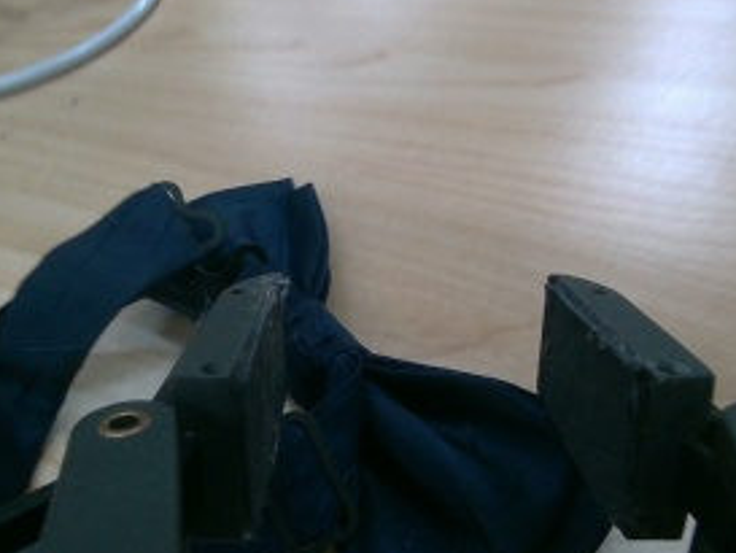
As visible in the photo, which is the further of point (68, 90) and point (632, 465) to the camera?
point (68, 90)

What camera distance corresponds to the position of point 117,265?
0.114m

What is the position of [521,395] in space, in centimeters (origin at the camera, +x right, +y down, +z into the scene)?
(2.5, 2.0, 9.6)

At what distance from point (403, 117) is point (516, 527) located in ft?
0.427

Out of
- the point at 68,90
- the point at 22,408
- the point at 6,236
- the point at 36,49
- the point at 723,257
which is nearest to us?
the point at 22,408

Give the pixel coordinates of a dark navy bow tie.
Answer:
(432, 489)

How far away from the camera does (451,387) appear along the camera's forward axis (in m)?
0.098

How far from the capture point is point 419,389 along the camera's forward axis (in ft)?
0.328

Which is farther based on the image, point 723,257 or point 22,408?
point 723,257

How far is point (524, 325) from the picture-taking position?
13.3 cm

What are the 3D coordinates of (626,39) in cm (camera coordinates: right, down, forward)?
(8.6, -7.9, 19.6)

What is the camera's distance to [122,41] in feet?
0.763

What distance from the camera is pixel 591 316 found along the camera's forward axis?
0.082m

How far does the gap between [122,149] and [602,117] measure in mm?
149

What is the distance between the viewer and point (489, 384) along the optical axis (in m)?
0.097

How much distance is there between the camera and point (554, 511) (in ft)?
0.288

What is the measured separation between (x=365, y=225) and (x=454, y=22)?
10.1cm

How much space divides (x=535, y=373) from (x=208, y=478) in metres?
0.078
